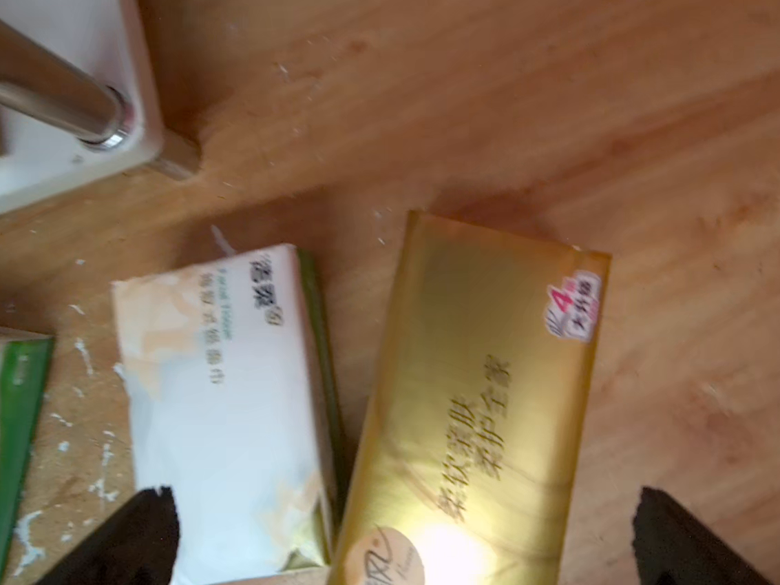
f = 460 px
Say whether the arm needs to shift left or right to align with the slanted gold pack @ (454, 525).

right

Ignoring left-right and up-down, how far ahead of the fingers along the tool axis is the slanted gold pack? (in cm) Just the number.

5.4

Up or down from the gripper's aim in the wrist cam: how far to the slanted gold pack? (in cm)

down by 7.8

